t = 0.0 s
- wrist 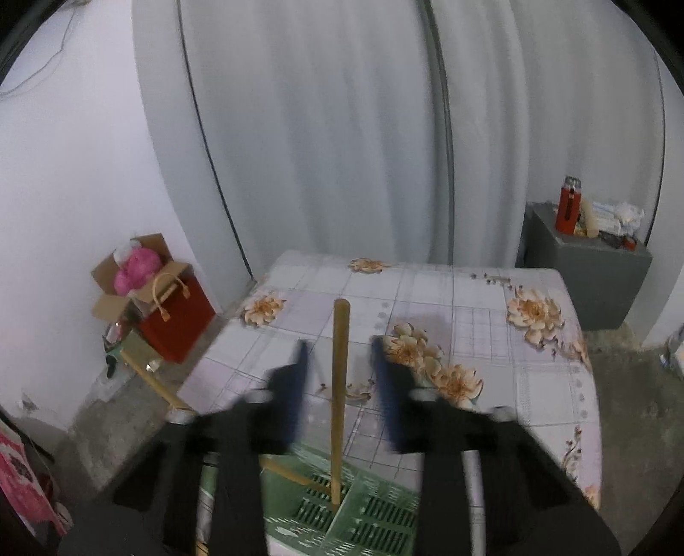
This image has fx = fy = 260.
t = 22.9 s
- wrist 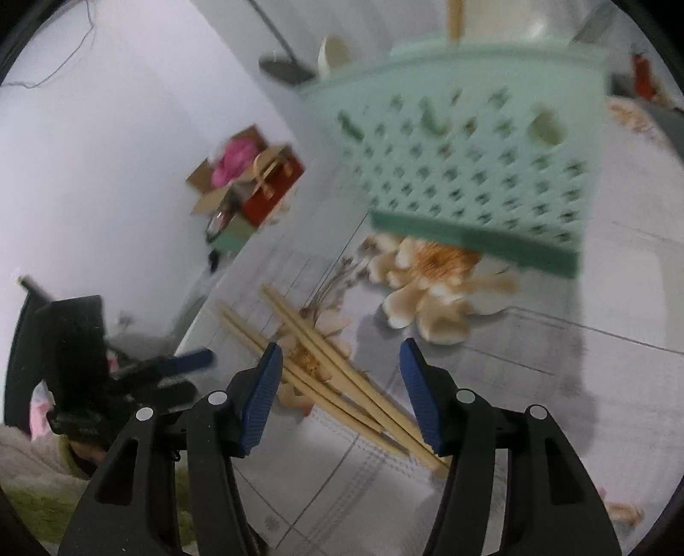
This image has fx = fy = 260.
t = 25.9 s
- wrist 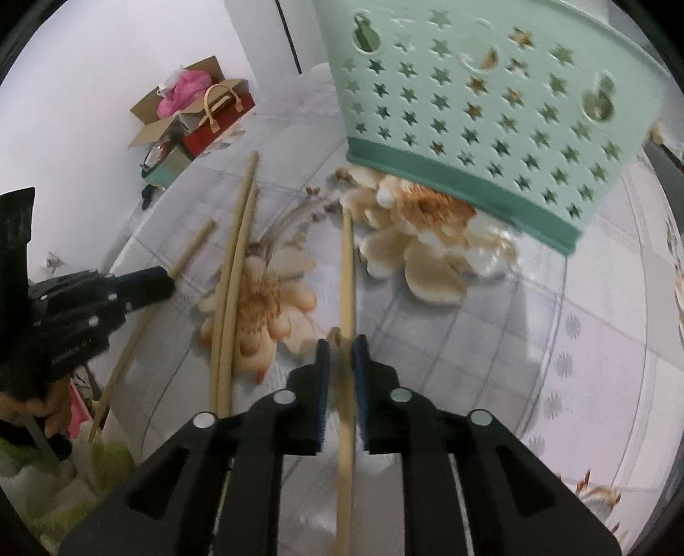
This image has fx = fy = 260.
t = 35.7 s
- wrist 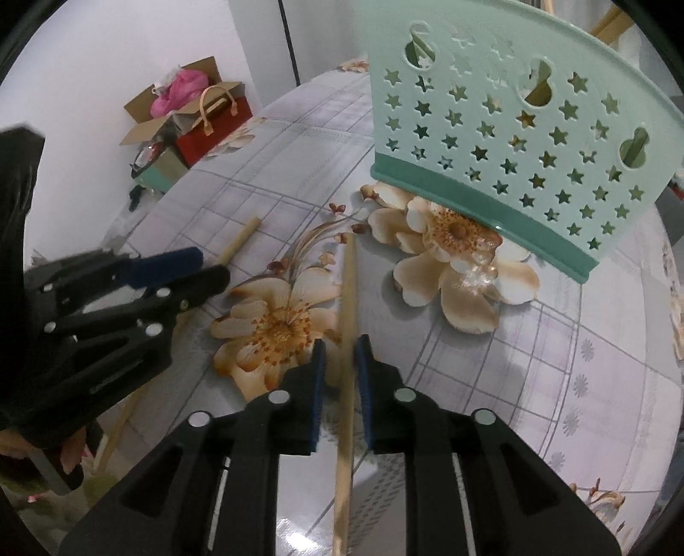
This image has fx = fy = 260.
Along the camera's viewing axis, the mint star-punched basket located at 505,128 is nine centimetres out.
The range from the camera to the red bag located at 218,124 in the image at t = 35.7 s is eighty-two centimetres.
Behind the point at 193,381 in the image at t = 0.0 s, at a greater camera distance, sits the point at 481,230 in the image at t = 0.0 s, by forty-four centimetres.
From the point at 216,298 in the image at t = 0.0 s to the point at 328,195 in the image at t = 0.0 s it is seventy-one centimetres.
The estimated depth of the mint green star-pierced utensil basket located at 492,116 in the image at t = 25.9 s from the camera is nine centimetres.
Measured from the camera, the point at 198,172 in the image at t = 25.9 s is twenty-three centimetres away.
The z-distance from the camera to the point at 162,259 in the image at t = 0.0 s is one hundred four centimetres.
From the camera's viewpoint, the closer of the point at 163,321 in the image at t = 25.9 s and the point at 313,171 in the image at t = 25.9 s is the point at 163,321 in the image at t = 25.9 s.
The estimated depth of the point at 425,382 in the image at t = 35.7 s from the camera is twelve centimetres.
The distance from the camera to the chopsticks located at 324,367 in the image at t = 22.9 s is eighteen centimetres.
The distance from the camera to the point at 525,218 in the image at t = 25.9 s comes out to thirteen centimetres.
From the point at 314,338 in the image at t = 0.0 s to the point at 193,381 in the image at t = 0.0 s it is twenty-one centimetres.
